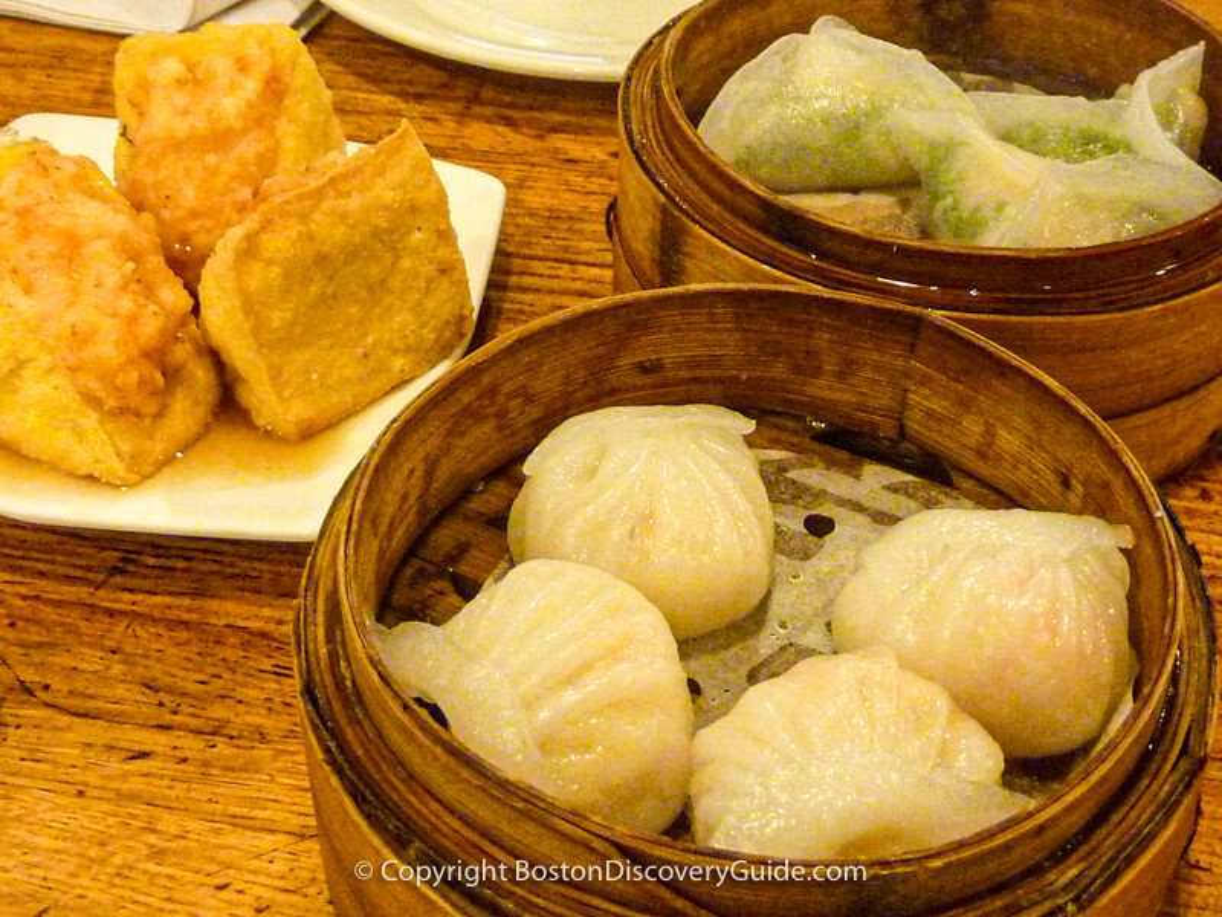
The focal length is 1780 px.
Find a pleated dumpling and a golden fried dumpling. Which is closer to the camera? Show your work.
Pleated dumpling: pixel (845, 766), depth ≈ 25.7 cm
Golden fried dumpling: pixel (336, 288), depth ≈ 36.7 cm
Compare the depths: 25.7 < 36.7
Closer: pleated dumpling
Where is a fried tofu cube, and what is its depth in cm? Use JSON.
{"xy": [214, 127], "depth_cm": 37.7}
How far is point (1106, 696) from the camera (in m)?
0.277
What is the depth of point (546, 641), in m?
0.275
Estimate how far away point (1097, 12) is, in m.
0.398
